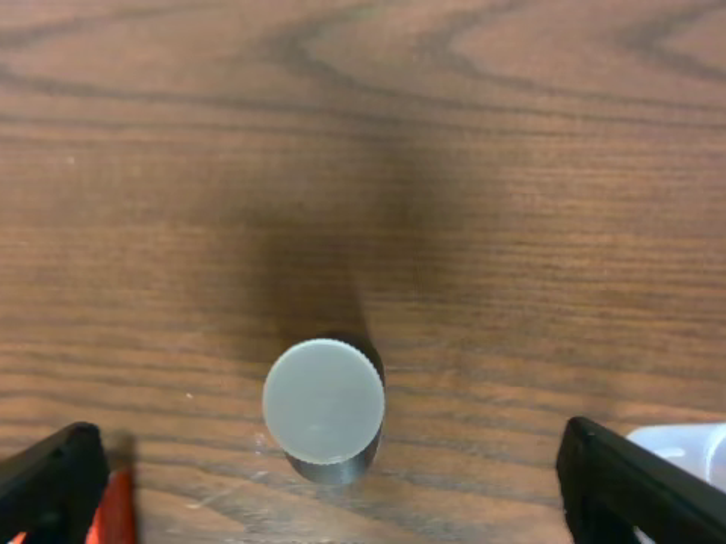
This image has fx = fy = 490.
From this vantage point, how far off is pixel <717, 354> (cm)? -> 23.3 centimetres
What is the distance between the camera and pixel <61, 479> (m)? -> 0.076 metres
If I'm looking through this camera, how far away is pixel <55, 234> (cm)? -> 24.6 centimetres
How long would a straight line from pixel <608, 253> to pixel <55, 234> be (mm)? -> 281 millimetres
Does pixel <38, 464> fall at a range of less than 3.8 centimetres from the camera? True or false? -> false
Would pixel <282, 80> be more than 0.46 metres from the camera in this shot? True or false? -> false
